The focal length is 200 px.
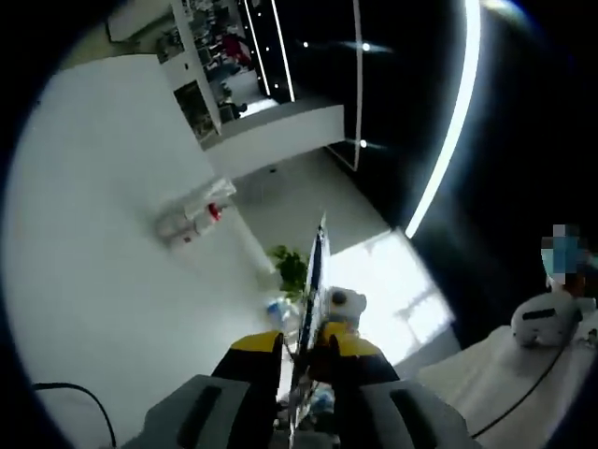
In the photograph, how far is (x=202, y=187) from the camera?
334mm

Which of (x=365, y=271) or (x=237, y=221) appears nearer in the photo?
(x=237, y=221)

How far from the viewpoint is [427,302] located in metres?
2.383

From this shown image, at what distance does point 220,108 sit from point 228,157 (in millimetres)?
1683

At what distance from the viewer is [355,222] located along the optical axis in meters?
2.971

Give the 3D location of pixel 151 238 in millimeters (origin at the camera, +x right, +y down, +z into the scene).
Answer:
(-300, -12, 293)

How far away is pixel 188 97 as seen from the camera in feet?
6.320

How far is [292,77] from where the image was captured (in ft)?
10.991

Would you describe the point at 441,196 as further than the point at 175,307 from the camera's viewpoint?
Yes

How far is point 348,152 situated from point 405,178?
1.199 m

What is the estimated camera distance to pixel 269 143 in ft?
8.196

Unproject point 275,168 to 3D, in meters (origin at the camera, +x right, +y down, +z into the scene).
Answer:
(-0.618, -1.410, 3.485)

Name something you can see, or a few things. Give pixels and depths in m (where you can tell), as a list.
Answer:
- skincare products (194,214): 0.333 m
- white table (104,309)

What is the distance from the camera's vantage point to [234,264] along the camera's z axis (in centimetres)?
78.7

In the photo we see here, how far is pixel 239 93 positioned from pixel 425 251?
6.269 m

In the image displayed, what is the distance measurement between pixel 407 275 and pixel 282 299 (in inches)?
83.18

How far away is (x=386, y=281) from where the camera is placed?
256.7 centimetres

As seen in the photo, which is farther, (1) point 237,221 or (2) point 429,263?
(2) point 429,263
